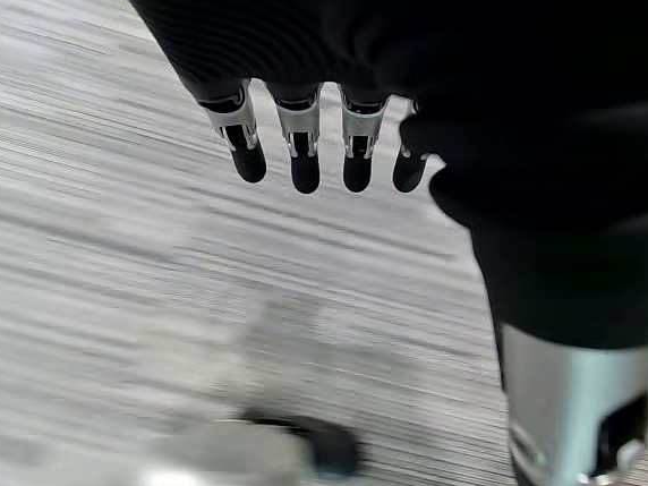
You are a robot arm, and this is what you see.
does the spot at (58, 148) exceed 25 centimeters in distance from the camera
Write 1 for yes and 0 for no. 1
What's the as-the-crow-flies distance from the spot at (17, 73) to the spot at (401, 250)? Around 63.0 centimeters, point to point.
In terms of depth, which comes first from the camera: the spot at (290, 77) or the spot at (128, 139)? I'd say the spot at (290, 77).
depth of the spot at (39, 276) Roughly 44.4 centimeters from the viewpoint.
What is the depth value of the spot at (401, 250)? Approximately 52.2 centimeters.
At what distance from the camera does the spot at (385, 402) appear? Looks like 44.9 centimeters.
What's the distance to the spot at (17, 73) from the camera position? Somewhere near 53.7 centimeters.
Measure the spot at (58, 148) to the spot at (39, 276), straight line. Looks like 18.6 centimeters.
